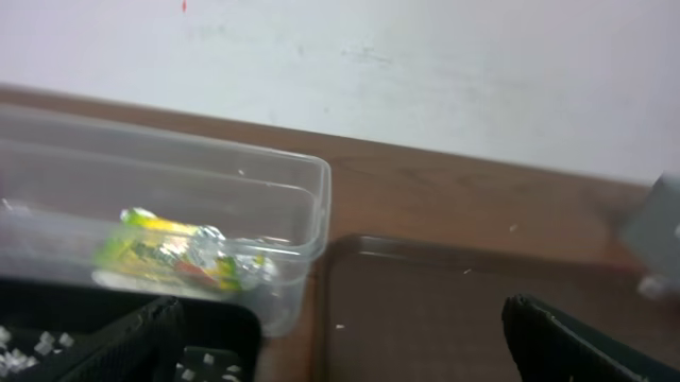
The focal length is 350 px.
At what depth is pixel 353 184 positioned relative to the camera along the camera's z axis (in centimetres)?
48.7

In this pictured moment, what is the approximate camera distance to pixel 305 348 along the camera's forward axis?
0.263 meters

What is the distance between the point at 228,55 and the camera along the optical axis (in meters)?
0.536

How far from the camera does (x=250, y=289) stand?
0.233 metres

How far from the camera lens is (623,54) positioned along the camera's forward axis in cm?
56.4

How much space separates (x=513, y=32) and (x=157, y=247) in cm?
58.0

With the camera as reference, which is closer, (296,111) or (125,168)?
(125,168)

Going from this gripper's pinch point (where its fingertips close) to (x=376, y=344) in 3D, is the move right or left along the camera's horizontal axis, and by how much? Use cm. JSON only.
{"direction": "right", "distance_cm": 2.8}

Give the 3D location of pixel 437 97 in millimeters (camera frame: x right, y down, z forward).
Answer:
(161, -162, 586)

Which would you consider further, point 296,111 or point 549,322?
point 296,111

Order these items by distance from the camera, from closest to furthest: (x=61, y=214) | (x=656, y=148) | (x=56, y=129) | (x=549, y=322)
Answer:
(x=549, y=322), (x=56, y=129), (x=61, y=214), (x=656, y=148)

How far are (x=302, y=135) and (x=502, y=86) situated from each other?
1.147 ft

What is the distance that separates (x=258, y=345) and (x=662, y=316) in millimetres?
421

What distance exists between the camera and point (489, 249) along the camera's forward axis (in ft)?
1.324

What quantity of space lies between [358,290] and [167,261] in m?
0.170

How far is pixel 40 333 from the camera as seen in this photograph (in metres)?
0.233

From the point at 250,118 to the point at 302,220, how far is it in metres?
0.323

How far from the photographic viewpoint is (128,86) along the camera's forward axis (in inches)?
21.77

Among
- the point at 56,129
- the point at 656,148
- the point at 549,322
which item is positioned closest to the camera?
the point at 549,322

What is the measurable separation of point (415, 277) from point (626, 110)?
0.565m

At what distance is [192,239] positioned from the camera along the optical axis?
0.204 m

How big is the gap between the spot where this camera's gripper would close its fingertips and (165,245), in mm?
153

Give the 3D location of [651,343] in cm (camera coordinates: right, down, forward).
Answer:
(29.8, 14.6, 32.9)

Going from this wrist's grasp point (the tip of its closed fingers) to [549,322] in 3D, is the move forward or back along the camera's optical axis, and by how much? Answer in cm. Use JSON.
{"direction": "back", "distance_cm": 2.0}

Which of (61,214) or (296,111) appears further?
(296,111)

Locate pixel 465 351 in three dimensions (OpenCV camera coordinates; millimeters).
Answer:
(103, 133, 285)

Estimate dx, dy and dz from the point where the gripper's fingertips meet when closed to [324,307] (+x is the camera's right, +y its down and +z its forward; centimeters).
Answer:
(-1.4, 6.6, 20.2)
